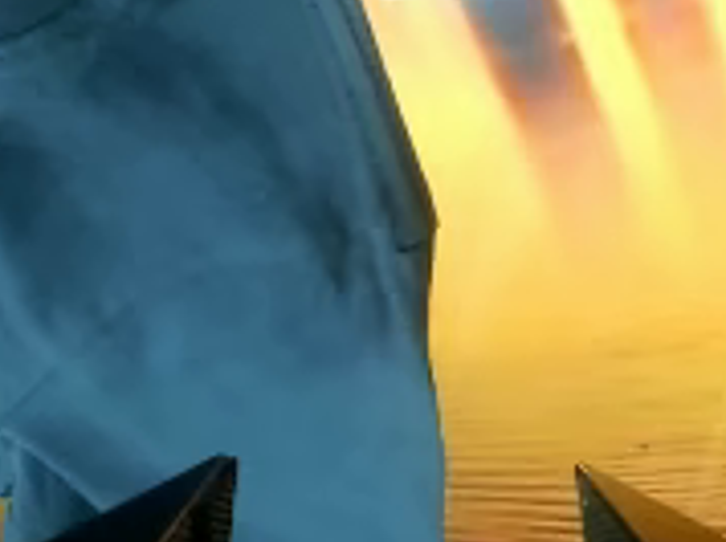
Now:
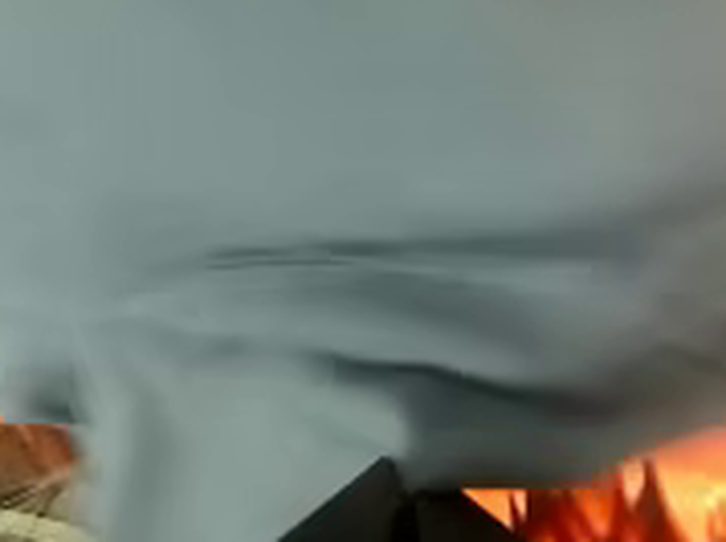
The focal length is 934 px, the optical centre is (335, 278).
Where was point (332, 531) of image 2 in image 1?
on the gripper
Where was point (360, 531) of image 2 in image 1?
on the gripper
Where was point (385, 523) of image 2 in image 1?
on the gripper
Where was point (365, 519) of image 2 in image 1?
on the gripper
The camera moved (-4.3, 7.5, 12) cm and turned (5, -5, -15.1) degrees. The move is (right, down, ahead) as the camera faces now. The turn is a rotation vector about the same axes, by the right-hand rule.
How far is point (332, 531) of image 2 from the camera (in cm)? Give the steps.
In image 1: it moves with the camera, so can't triangulate
Depth ≈ 12.6 cm
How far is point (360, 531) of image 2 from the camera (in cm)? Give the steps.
In image 1: it moves with the camera, so can't triangulate
Depth ≈ 12.7 cm
